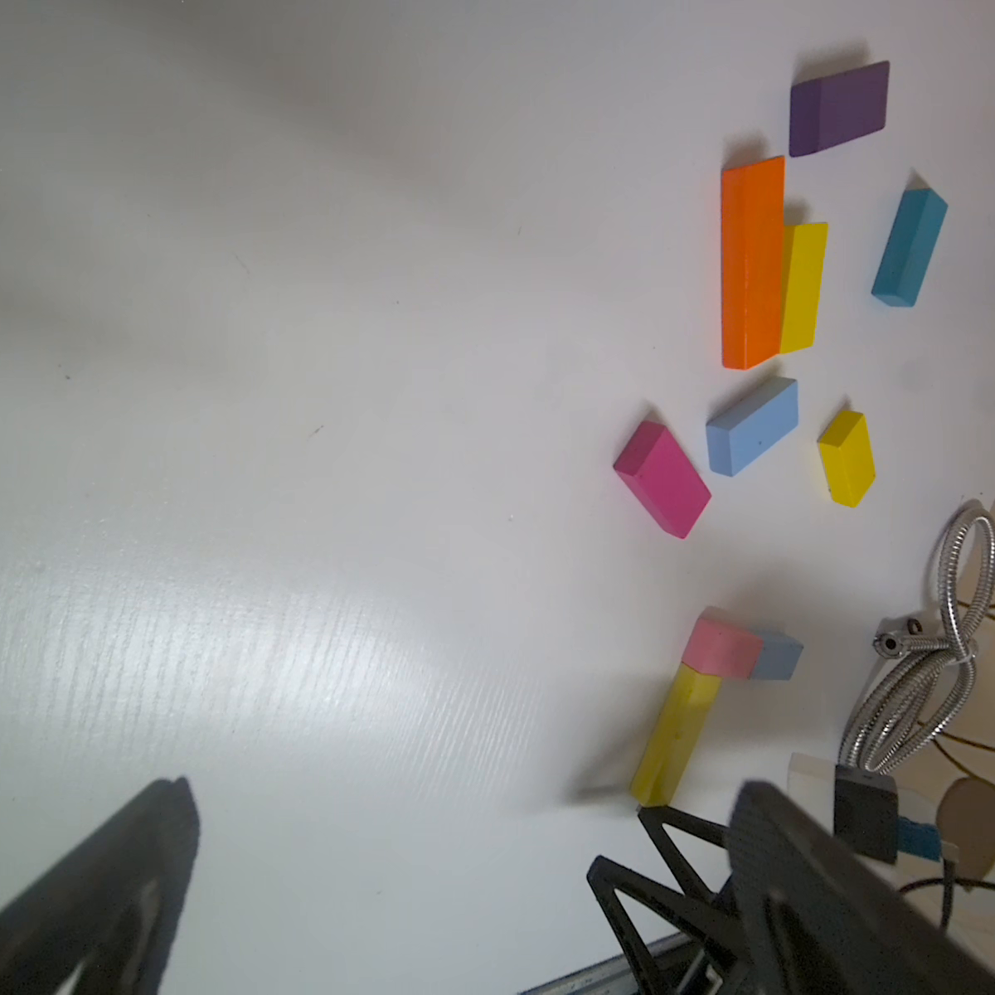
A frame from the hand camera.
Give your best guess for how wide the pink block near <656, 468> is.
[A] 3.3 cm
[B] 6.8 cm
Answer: A
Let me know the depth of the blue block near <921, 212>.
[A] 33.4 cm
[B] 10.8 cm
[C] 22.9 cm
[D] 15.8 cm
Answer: A
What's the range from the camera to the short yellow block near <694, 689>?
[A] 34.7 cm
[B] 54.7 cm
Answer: A
